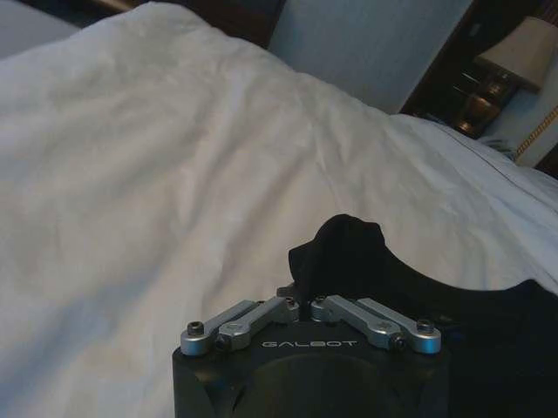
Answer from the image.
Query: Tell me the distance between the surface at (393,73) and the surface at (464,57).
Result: 612 mm
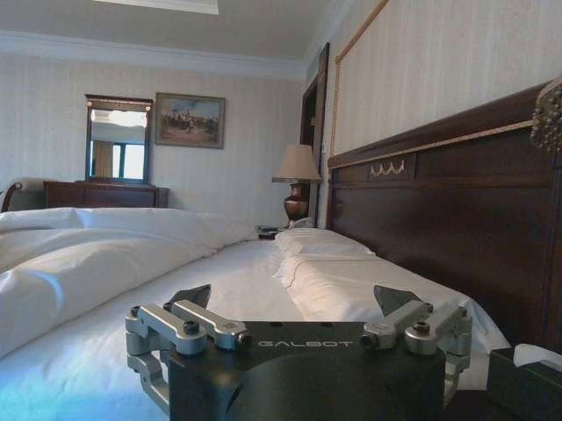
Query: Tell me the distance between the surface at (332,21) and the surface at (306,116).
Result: 1268 mm
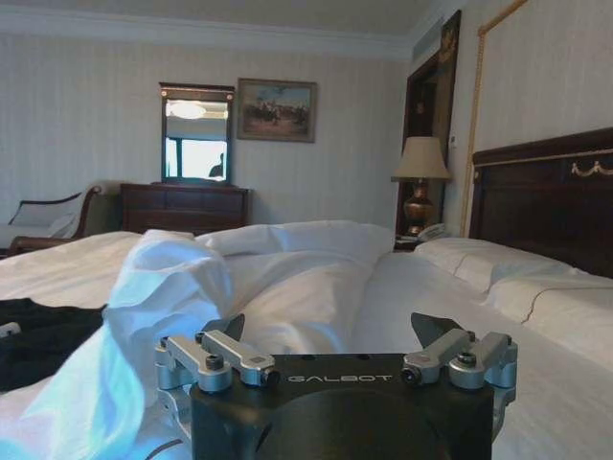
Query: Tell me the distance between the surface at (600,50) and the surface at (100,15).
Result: 4061 mm
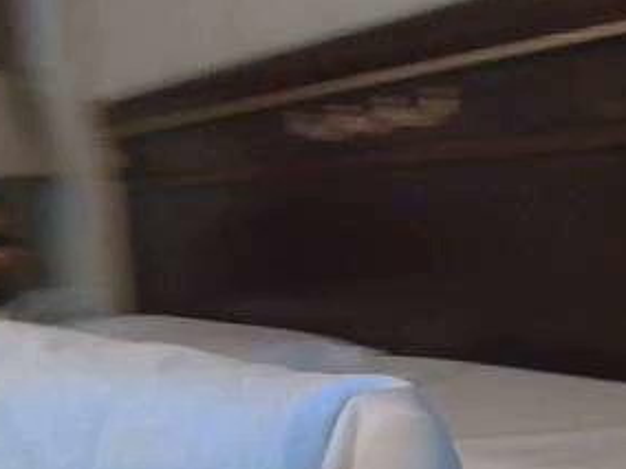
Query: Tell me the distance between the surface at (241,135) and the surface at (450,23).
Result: 598 mm
